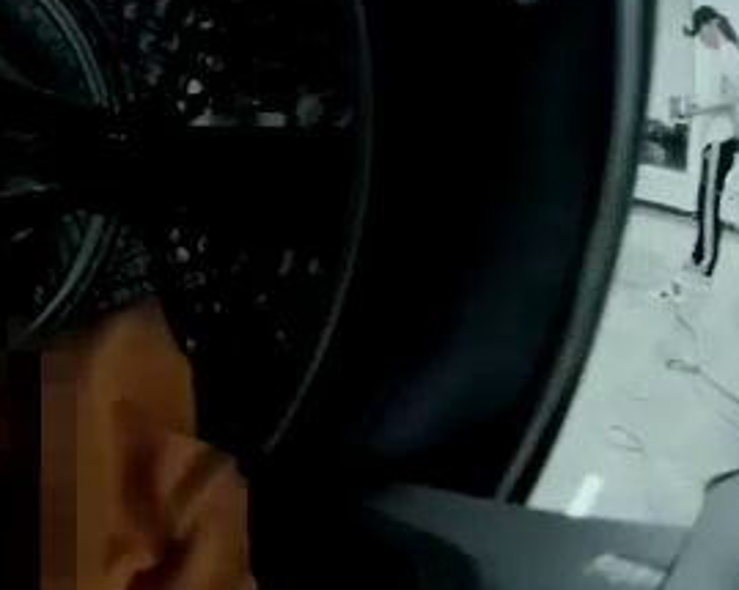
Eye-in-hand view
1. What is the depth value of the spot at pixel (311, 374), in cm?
Roughly 18.1 cm from the viewpoint.
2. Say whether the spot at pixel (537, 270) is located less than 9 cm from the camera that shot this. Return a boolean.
false
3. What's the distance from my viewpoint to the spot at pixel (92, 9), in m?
Approximately 0.289 m.
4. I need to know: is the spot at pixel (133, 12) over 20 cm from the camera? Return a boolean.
true
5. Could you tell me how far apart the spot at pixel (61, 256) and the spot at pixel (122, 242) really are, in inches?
About 2.9 in.
